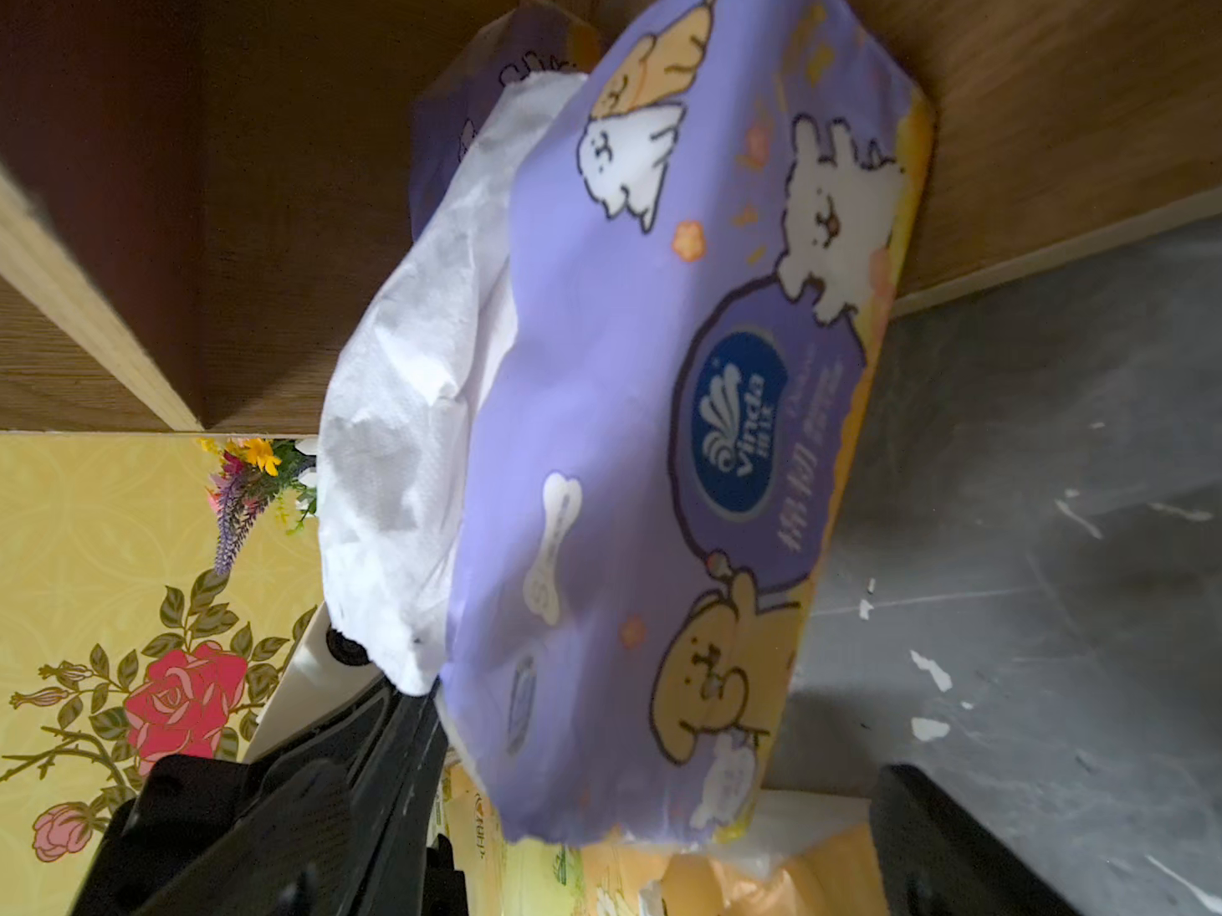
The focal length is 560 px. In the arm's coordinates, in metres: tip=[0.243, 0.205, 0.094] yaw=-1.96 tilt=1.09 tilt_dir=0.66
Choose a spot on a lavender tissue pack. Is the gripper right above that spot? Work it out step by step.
Lavender tissue pack: pixel (720, 185)
Spot straight below the gripper: (605, 793)
Gap right in the picture ≈ 0.015 m
Gap up in the picture ≈ 0.092 m
Picture right, in the arm's axes = (cos(yaw), sin(yaw)) = (cos(-1.96), sin(-1.96)) = (-0.379, -0.925)
Picture up, in the arm's axes = (-sin(yaw), cos(yaw)) = (0.925, -0.379)
Move = gap right × picture right + gap up × picture up = 0.015 × (-0.379, -0.925) + 0.092 × (0.925, -0.379) = (0.079, -0.049) m
New position = tip + move = (0.243, 0.205) + (0.079, -0.049) = (0.322, 0.156) m
Length of the move = √(0.079² + (-0.049)²) = 0.093 m
Lined up (within 0.02 m)? 0.093 ≥ 0.02, so no
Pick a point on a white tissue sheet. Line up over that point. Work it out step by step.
White tissue sheet: pixel (419, 362)
Spot straight below the gripper: (605, 793)
Gap right in the picture ≈ -0.049 m
Gap up in the picture ≈ 0.073 m
Picture right, in the arm's axes = (cos(yaw), sin(yaw)) = (cos(-1.96), sin(-1.96)) = (-0.379, -0.925)
Picture up, in the arm's axes = (-sin(yaw), cos(yaw)) = (0.925, -0.379)
Move = gap right × picture right + gap up × picture up = -0.049 × (-0.379, -0.925) + 0.073 × (0.925, -0.379) = (0.086, 0.018) m
New position = tip + move = (0.243, 0.205) + (0.086, 0.018) = (0.329, 0.223) m
Length of the move = √(0.086² + 0.018²) = 0.088 m
Lined up before moving (within 0.02 m)? 0.088 ≥ 0.02, so no
